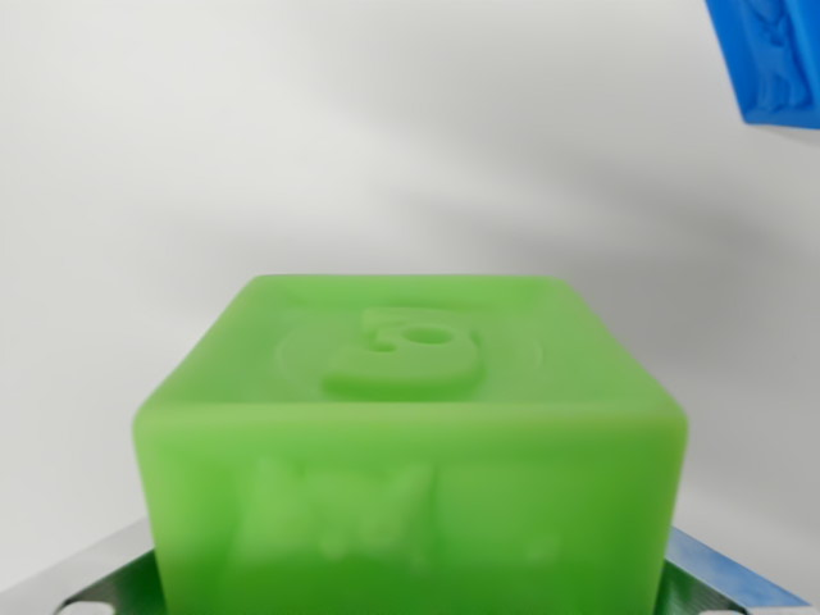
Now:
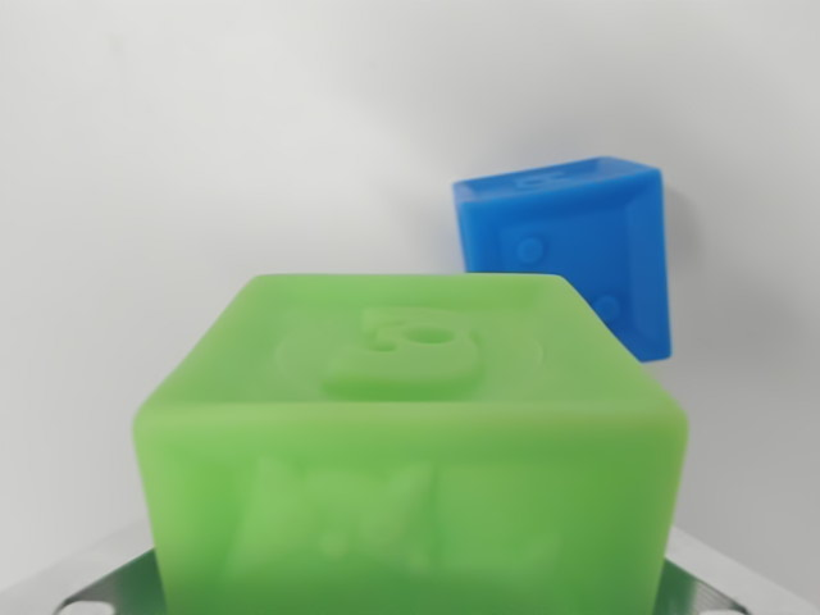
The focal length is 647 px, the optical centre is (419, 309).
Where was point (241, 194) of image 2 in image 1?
[483, 49]
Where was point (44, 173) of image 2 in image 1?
[293, 82]
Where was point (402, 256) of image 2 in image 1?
[655, 69]
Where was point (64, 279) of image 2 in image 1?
[330, 186]
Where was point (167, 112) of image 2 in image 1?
out of view
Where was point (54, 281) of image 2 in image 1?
[320, 190]
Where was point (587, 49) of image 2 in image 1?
out of view
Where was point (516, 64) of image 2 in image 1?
out of view
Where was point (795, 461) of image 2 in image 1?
out of view
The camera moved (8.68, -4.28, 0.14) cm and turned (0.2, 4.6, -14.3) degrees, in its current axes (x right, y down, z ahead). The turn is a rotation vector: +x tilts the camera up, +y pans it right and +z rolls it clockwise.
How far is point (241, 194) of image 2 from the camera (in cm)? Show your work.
Same point in image 1: (483, 49)
Lens distortion: small
Without the rotation = (483, 49) rotated by (-0.2, -4.6, 14.3) degrees = (493, 71)
Shift in x = 493 - 241 = 252 px
Pixels from centre = 493 - 419 = 74 px
Depth = (focal length * move right - pixels from centre * move ahead) / shift = (647 * 8.68 - 74 * 0.14) / 252 = (5615.96 - 10.36) / 252 = 5605.6 / 252 = 22.2 cm
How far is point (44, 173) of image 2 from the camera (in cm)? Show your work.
Same point in image 1: (293, 82)
Lens distortion: small
Without the rotation = (293, 82) rotated by (-0.2, -4.6, 14.3) degrees = (300, 50)
Shift in x = 300 - 44 = 256 px
Pixels from centre = 300 - 419 = -119 px
Depth = (focal length * move right - pixels from centre * move ahead) / shift = (647 * 8.68 - (-119) * 0.14) / 256 = (5615.96 - (-16.66)) / 256 = 5632.62 / 256 = 22.0 cm
